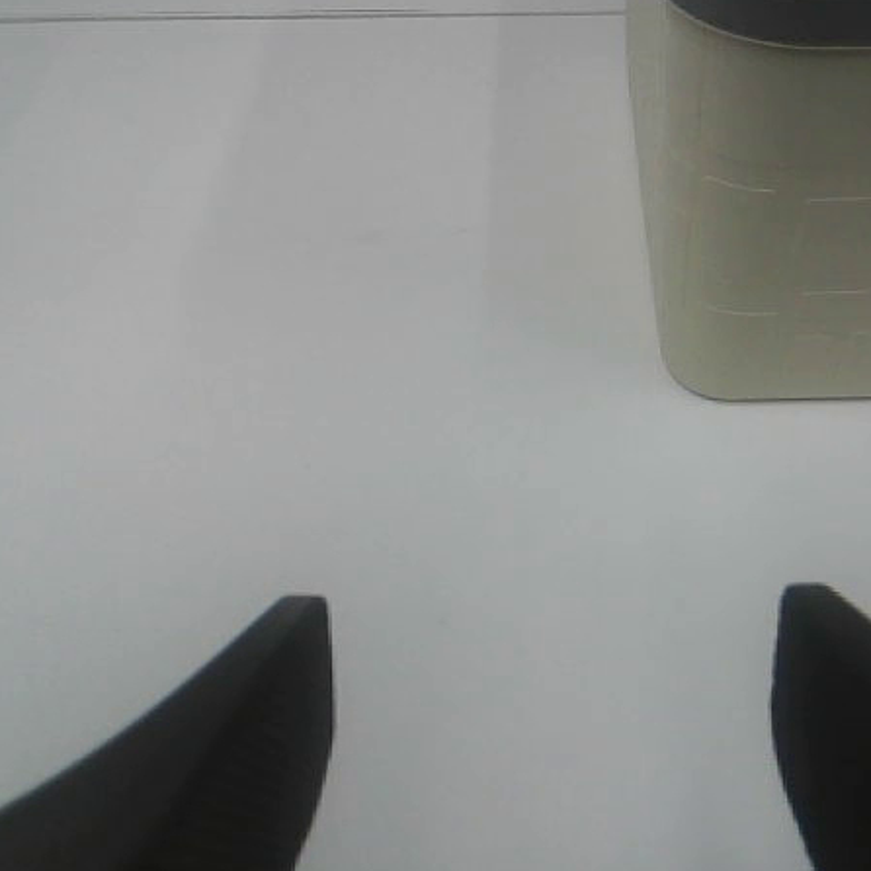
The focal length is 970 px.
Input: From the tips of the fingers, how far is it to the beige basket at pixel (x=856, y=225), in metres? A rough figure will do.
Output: 0.30 m.
